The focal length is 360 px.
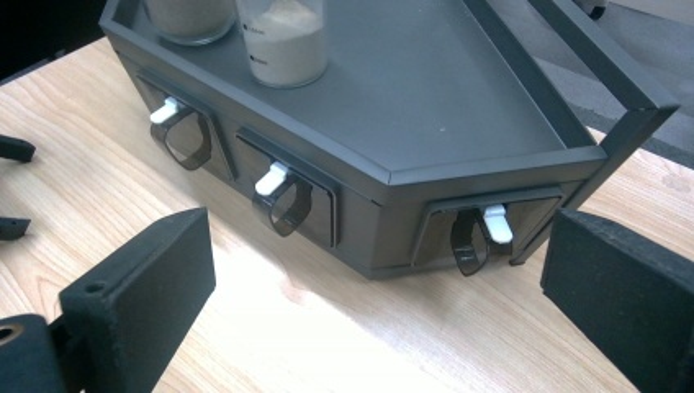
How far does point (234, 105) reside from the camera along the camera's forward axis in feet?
0.682

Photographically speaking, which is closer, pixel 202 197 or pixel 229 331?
pixel 229 331

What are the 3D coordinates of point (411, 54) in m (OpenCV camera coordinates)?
(0.048, -0.104, 0.261)

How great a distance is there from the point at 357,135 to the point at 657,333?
0.168 meters

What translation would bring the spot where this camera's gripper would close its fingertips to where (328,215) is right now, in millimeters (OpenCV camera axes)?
(-20, 5, 105)

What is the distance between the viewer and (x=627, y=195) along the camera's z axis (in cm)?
33.3

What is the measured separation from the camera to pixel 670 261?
0.217ft

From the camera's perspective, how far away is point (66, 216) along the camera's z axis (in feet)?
1.013

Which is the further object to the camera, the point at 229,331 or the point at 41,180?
the point at 41,180

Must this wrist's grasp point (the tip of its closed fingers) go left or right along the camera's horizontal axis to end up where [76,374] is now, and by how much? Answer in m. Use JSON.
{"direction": "left", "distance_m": 0.052}

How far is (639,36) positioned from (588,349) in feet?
7.520

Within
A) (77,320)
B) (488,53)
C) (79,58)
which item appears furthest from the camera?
(79,58)

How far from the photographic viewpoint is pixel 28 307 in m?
0.263

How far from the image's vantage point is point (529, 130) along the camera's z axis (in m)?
0.216

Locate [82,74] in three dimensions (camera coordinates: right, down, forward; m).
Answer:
(-0.317, -0.147, 0.424)

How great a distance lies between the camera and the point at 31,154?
336mm

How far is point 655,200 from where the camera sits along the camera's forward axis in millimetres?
331

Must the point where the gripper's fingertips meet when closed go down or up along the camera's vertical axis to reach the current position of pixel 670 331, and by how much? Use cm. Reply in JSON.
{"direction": "down", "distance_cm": 1.7}

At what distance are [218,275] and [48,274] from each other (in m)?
0.134

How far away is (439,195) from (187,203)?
233mm

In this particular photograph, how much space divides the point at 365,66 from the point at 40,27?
1548 mm

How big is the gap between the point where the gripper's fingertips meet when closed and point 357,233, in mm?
115

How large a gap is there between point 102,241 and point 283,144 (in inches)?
7.93

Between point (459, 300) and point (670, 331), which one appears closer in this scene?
point (670, 331)

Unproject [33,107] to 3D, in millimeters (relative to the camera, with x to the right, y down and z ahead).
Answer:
(-345, -99, 390)

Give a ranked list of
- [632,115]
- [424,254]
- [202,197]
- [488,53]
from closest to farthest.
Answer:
[632,115] < [424,254] < [488,53] < [202,197]

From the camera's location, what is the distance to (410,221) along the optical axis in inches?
8.11
